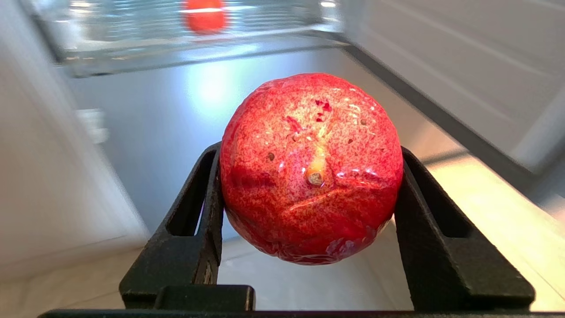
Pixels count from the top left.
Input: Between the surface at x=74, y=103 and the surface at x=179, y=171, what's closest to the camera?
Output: The surface at x=74, y=103
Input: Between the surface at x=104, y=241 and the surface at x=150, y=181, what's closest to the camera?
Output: The surface at x=150, y=181
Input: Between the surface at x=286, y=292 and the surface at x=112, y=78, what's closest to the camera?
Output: The surface at x=112, y=78
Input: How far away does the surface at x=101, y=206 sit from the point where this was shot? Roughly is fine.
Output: 90 cm
